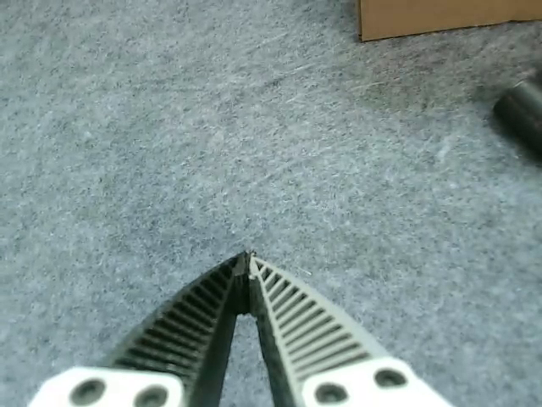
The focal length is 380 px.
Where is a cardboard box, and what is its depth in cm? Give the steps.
Location: (384, 19)
Opposite edges: (359, 20), (511, 20)
Apparent size = 511 - 359 = 152 px
True size ≈ 6.6 cm
Depth = focal length · true size / apparent size = 380 · 6.6 / 152 = 16.5 cm
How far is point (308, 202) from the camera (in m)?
0.17
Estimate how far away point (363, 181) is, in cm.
16.7
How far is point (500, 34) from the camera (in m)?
0.17
